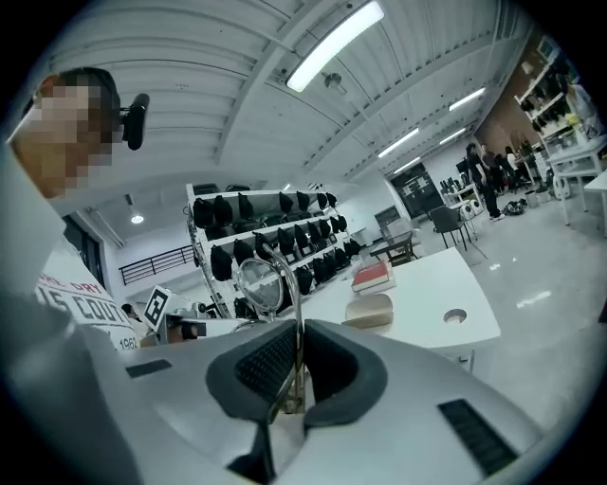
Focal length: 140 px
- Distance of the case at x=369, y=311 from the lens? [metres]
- About 0.444 metres.
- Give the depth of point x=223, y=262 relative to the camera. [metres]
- About 0.858 metres.
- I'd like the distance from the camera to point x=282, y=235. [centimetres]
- About 129.6 centimetres.
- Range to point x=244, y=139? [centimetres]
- About 166.2 centimetres.
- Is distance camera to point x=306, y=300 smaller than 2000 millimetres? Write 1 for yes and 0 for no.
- 1
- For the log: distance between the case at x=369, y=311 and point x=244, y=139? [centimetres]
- About 236.8 centimetres.
